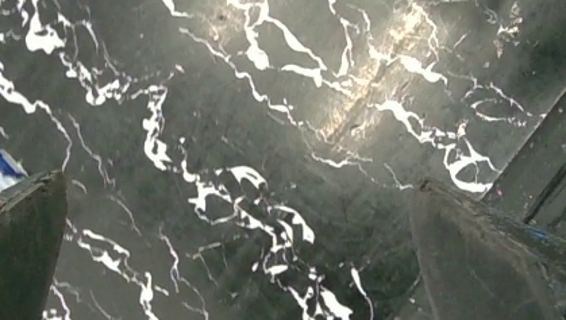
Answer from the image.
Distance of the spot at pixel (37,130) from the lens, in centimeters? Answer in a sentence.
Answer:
The depth of the spot at pixel (37,130) is 47.2 cm.
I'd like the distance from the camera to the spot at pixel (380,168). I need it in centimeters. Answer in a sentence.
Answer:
The spot at pixel (380,168) appears at a camera distance of 40.9 cm.
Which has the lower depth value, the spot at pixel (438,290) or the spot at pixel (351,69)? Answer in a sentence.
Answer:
Of the spot at pixel (438,290) and the spot at pixel (351,69), the camera is closer to the spot at pixel (438,290).
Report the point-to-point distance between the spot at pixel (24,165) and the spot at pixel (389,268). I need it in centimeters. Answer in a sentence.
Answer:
The spot at pixel (389,268) lies at a distance from the spot at pixel (24,165) of about 30.1 cm.
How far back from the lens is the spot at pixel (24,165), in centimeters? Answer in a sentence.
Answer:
The camera is separated from the spot at pixel (24,165) by 47.2 cm.
